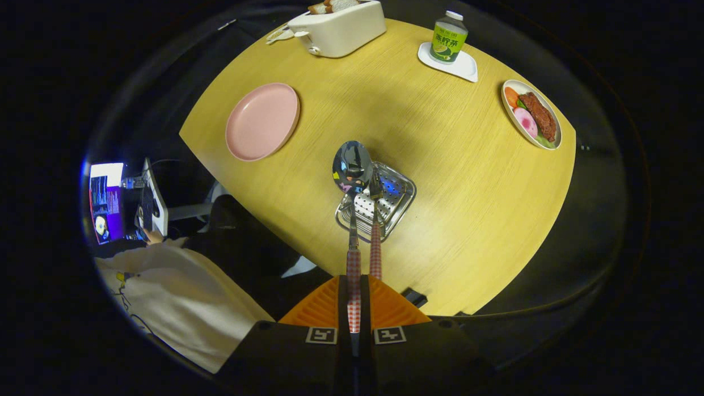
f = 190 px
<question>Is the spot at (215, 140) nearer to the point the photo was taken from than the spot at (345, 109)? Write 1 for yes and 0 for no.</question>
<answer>0</answer>
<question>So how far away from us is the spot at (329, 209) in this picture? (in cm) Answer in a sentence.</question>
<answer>From the lens, the spot at (329, 209) is about 34.0 cm away.</answer>
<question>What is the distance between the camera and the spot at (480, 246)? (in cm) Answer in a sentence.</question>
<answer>Along the camera's viewing axis, the spot at (480, 246) is 28.0 cm out.</answer>
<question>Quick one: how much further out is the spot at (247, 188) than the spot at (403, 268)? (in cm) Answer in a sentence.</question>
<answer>The offset in depth of the spot at (247, 188) relative to the spot at (403, 268) is 6.4 cm.</answer>
